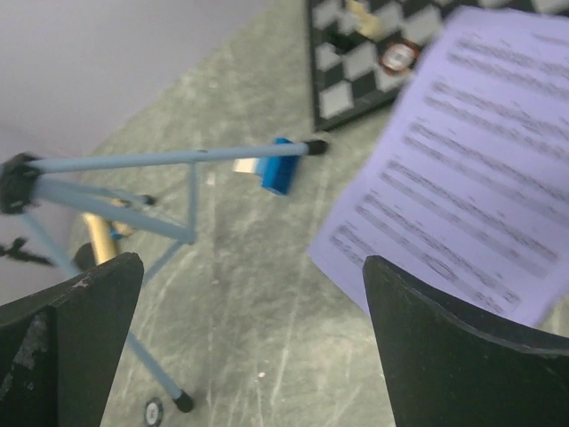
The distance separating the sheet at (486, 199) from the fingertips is 261 mm.
